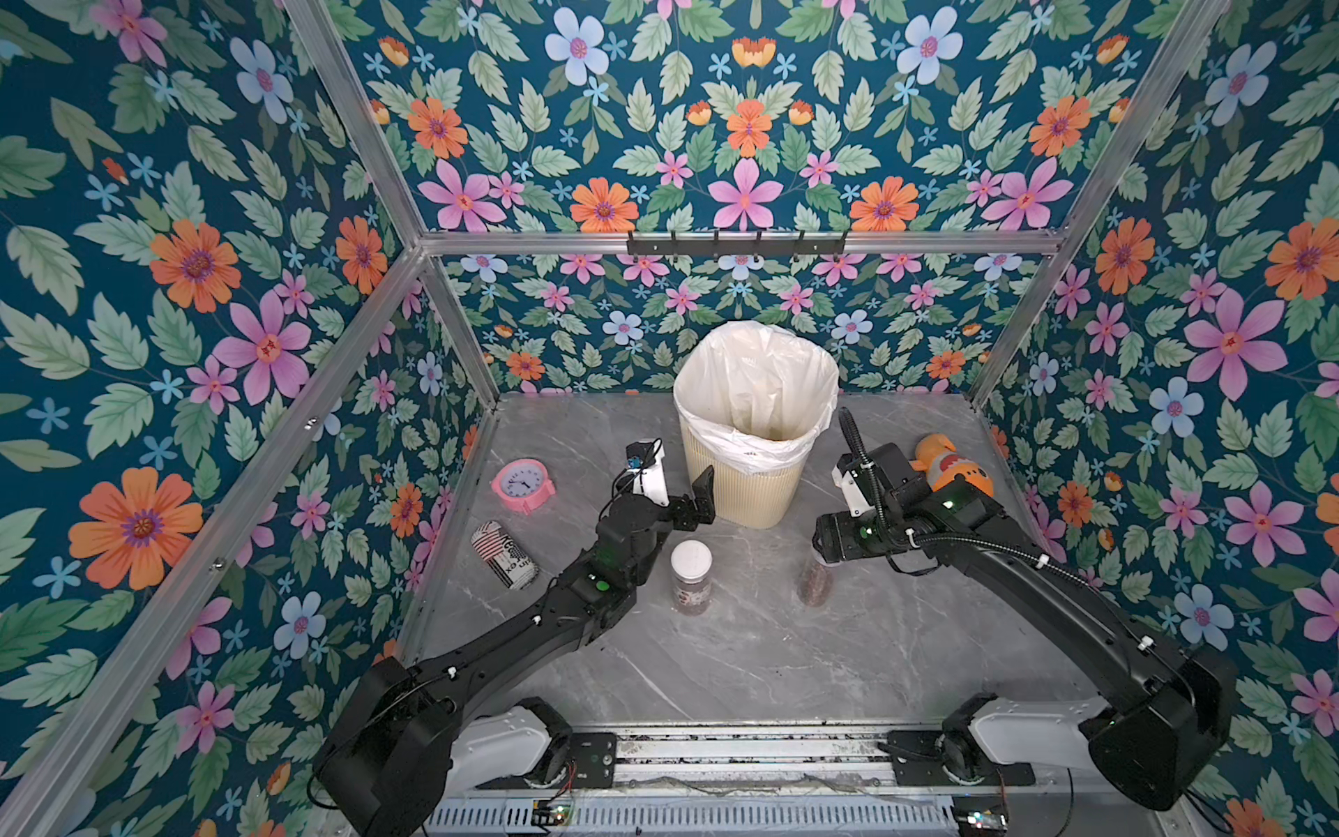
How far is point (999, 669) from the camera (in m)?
0.839
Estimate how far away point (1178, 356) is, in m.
0.744
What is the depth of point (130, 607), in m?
0.501
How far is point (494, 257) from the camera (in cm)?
98.5
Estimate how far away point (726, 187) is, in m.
0.887
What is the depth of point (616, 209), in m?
0.909
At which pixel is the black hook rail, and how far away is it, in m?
(674, 246), 0.938 m
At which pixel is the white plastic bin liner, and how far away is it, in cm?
(763, 395), 98.7 cm
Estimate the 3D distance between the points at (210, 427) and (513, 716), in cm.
48.3
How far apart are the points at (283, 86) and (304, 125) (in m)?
0.046
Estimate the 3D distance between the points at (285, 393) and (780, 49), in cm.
83.2
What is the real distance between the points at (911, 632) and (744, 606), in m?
0.289
